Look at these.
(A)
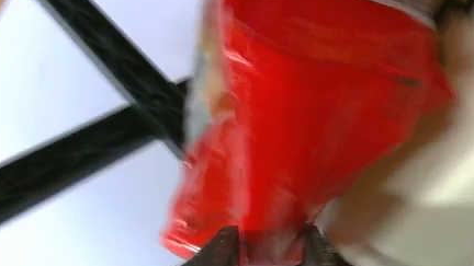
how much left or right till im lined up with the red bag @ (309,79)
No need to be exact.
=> It's 0.01 metres right.
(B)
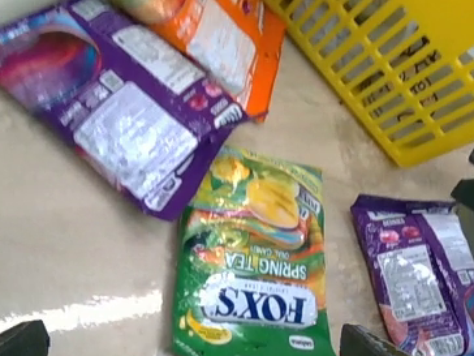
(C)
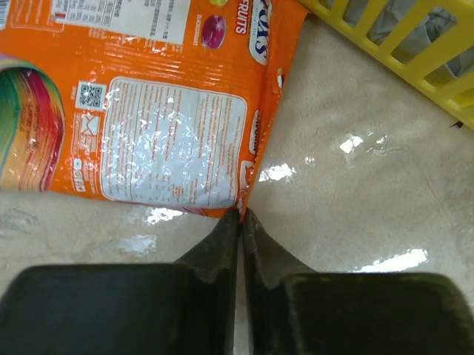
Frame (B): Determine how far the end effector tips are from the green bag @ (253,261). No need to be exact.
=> About 0.21 metres.
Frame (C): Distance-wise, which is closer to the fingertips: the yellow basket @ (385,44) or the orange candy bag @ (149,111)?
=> Nearer: the orange candy bag
